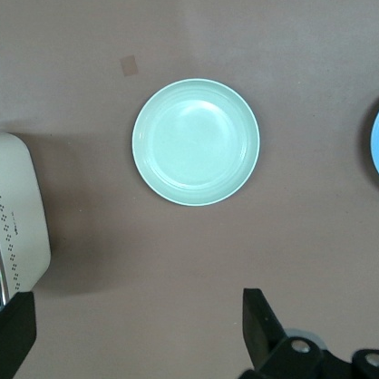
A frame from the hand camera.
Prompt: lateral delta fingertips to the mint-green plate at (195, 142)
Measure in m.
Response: From here, 0.061 m to the right.

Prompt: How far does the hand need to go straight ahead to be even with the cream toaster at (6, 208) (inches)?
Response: Something like 11.3 in.

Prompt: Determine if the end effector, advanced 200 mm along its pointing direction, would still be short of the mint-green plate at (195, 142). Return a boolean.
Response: true

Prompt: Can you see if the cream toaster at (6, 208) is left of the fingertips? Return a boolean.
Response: true

